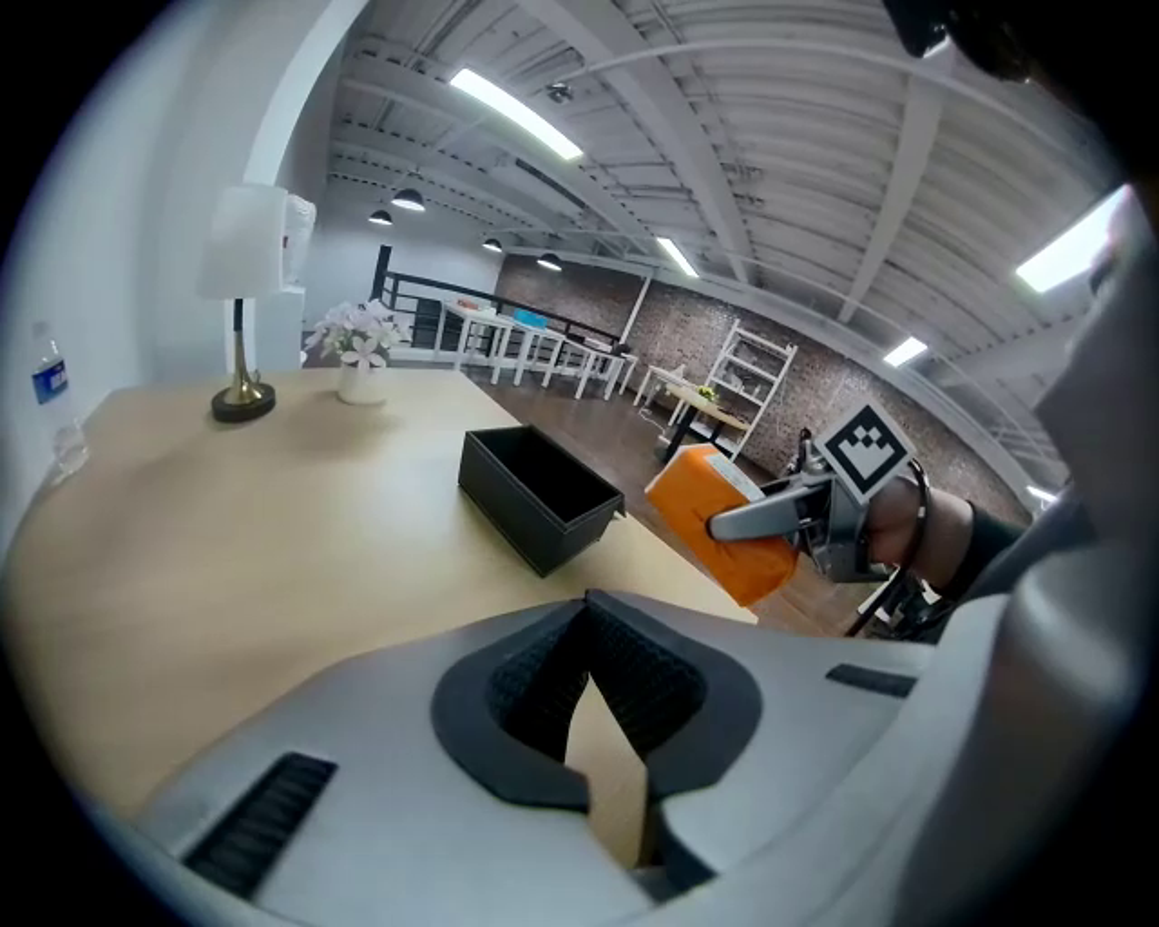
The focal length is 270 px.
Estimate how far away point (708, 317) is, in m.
4.25
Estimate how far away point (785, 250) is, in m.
2.56
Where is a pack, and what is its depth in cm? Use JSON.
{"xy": [699, 491], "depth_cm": 24.7}
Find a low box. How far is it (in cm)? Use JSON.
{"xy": [515, 515], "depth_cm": 32.4}
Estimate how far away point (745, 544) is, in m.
0.22
